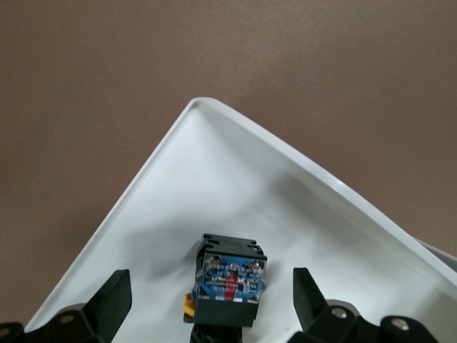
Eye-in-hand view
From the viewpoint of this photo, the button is 14 cm away.
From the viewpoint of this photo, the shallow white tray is 16 cm away.
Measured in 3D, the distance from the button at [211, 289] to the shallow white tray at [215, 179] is 6 cm.
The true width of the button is 4 cm.
